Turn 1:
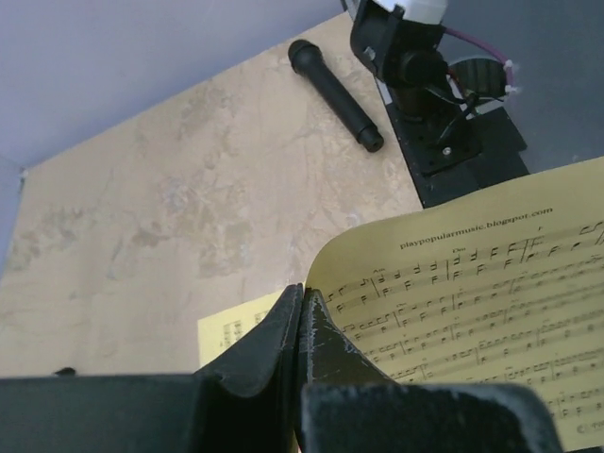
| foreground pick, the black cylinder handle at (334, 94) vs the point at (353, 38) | point at (353, 38) |
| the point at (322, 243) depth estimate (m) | 0.482 |
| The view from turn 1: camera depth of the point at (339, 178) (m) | 0.513 |
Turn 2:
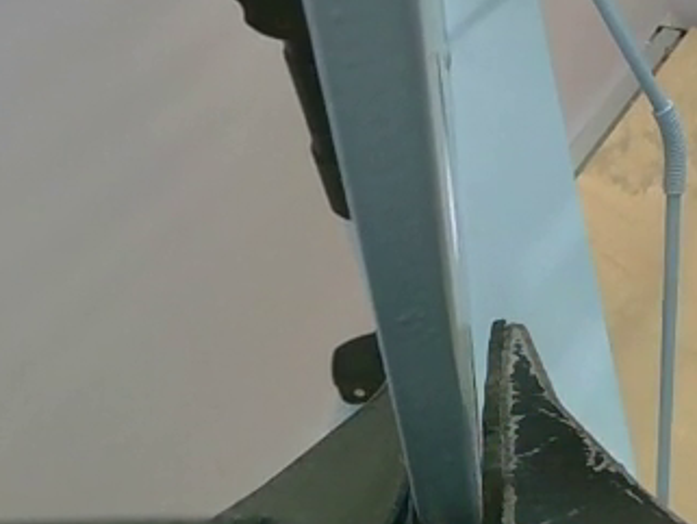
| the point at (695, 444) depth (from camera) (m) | 0.653 |
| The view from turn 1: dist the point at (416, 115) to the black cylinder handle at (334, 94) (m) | 0.121 |
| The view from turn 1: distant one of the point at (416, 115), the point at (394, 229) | point at (416, 115) |
